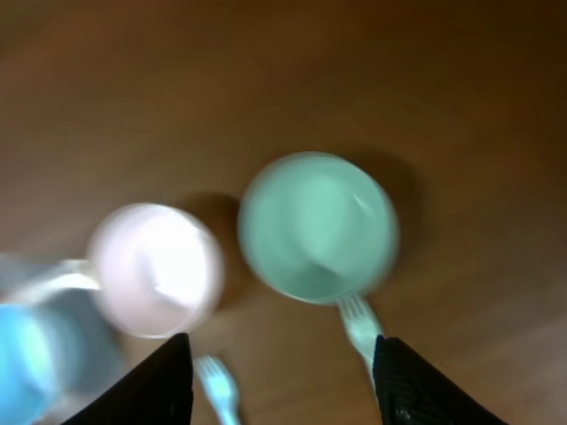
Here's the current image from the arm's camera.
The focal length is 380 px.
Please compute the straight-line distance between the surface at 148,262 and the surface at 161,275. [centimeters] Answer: Somewhere around 1.9 centimeters.
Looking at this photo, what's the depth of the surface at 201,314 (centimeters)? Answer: The depth is 38.1 centimeters.
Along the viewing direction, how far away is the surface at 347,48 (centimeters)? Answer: It's about 36.7 centimeters away.
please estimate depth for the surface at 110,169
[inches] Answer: It's roughly 16.2 inches from the lens.
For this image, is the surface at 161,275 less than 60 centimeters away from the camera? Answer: Yes.
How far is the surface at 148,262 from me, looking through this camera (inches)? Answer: Looks like 15.5 inches.
